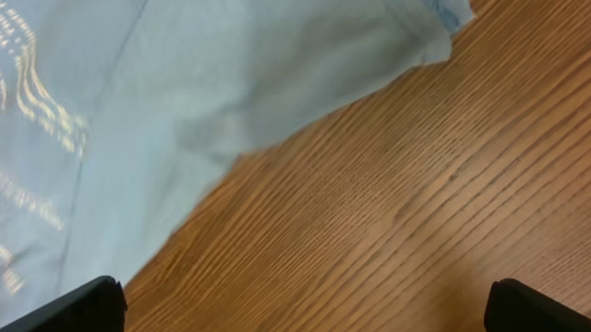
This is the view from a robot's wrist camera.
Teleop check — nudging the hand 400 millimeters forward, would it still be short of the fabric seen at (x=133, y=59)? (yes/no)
no

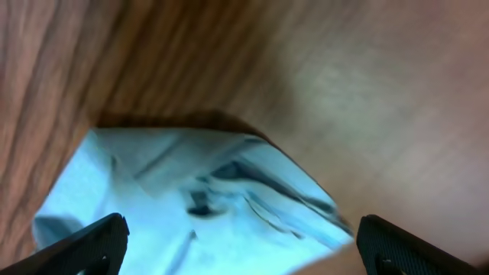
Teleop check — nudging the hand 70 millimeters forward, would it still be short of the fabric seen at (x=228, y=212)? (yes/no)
no

